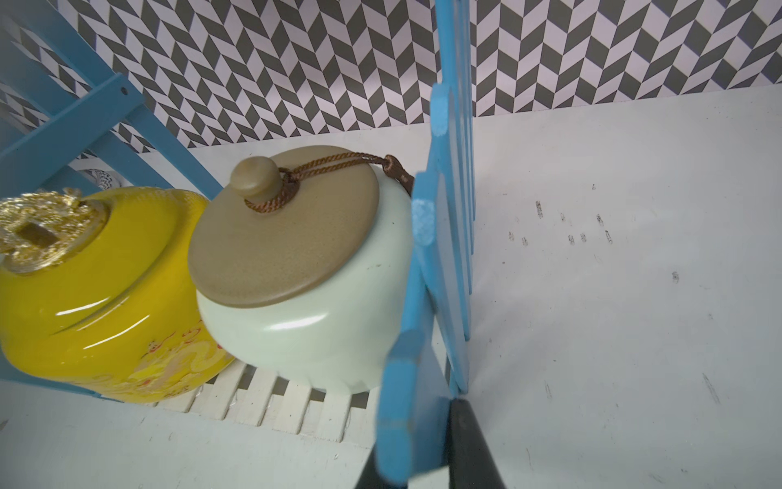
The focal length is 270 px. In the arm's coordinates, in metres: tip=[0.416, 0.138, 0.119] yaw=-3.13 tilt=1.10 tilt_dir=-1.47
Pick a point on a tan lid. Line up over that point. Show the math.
Tan lid: pixel (259, 257)
Spot straight below the gripper: (422, 413)
Error right in the image ≈ -0.068 m
Error up in the image ≈ 0.055 m
Image right, in the arm's axes = (cos(yaw), sin(yaw)) = (cos(-3.13), sin(-3.13)) = (-1.000, -0.012)
Image up, in the arm's axes = (-sin(yaw), cos(yaw)) = (0.012, -1.000)
Move = error right × image right + error up × image up = -0.068 × (-1.000, -0.012) + 0.055 × (0.012, -1.000) = (0.069, -0.054) m
Goal = tip + move = (0.416, 0.138) + (0.069, -0.054) = (0.485, 0.084) m
Distance to move = √(0.069² + (-0.054)²) = 0.088 m
Already lined up (within 0.02 m)? 0.088 ≥ 0.02, so no
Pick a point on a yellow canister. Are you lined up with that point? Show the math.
Yellow canister: pixel (102, 327)
Spot straight below the gripper: (422, 413)
Error right in the image ≈ -0.168 m
Error up in the image ≈ 0.040 m
Image right, in the arm's axes = (cos(yaw), sin(yaw)) = (cos(-3.13), sin(-3.13)) = (-1.000, -0.012)
Image up, in the arm's axes = (-sin(yaw), cos(yaw)) = (0.012, -1.000)
Move = error right × image right + error up × image up = -0.168 × (-1.000, -0.012) + 0.040 × (0.012, -1.000) = (0.168, -0.038) m
Goal = tip + move = (0.416, 0.138) + (0.168, -0.038) = (0.584, 0.100) m
Distance to move = √(0.168² + (-0.038)²) = 0.172 m
Lined up (within 0.02 m)? 0.172 ≥ 0.02, so no
